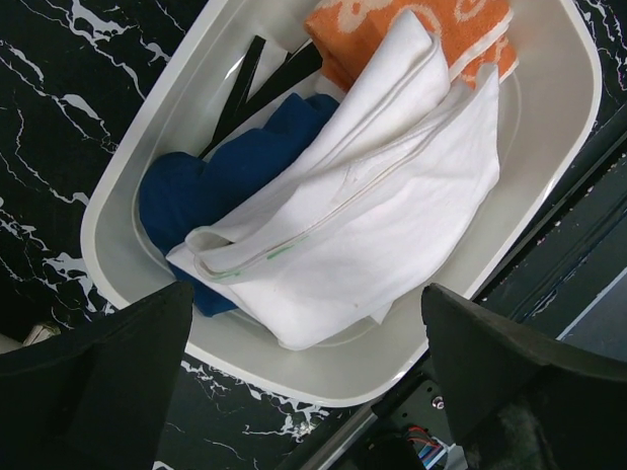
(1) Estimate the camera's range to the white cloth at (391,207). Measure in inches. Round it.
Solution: 10 in.
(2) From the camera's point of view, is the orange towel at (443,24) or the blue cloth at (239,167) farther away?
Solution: The orange towel.
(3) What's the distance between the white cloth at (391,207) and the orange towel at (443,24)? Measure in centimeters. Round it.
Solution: 15 cm.
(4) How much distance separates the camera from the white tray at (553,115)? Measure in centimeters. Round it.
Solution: 33 cm.
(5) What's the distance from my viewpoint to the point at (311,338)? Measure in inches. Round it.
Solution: 13 in.
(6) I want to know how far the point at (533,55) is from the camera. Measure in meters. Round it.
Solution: 0.32 m.
